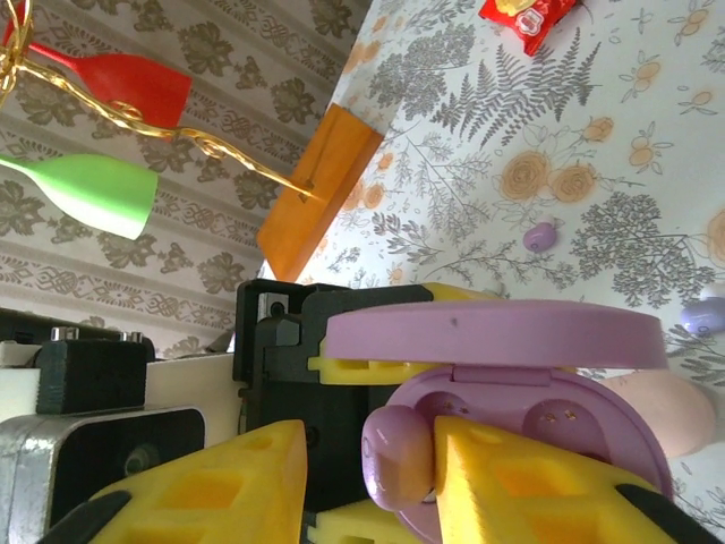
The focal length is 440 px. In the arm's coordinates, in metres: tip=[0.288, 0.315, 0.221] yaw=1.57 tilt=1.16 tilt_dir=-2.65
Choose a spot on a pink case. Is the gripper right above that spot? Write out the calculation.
Pink case: pixel (504, 346)
Where the gripper would land: (371, 440)
Gap right in the picture ≈ 0.041 m
Gap up in the picture ≈ 0.007 m
Picture right, in the arm's axes = (cos(yaw), sin(yaw)) = (cos(1.57), sin(1.57)) = (0.001, 1.000)
Picture up, in the arm's axes = (-sin(yaw), cos(yaw)) = (-1.000, 0.001)
Move = gap right × picture right + gap up × picture up = 0.041 × (0.001, 1.000) + 0.007 × (-1.000, 0.001) = (-0.007, 0.041) m
Goal = tip + move = (0.288, 0.315) + (-0.007, 0.041) = (0.281, 0.356) m
Length of the move = √((-0.007)² + 0.041²) = 0.042 m
Lined up (within 0.02 m)? 0.042 ≥ 0.02, so no
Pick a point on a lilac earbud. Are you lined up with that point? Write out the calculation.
Lilac earbud: pixel (397, 433)
Where the gripper would land: (371, 440)
Gap right in the picture ≈ 0.006 m
Gap up in the picture ≈ 0.001 m
Picture right, in the arm's axes = (cos(yaw), sin(yaw)) = (cos(1.57), sin(1.57)) = (0.001, 1.000)
Picture up, in the arm's axes = (-sin(yaw), cos(yaw)) = (-1.000, 0.001)
Move = gap right × picture right + gap up × picture up = 0.006 × (0.001, 1.000) + 0.001 × (-1.000, 0.001) = (-0.001, 0.006) m
Goal = tip + move = (0.288, 0.315) + (-0.001, 0.006) = (0.287, 0.321) m
Length of the move = √((-0.001)² + 0.006²) = 0.006 m
Lined up (within 0.02 m)? 0.006 < 0.02, so yes
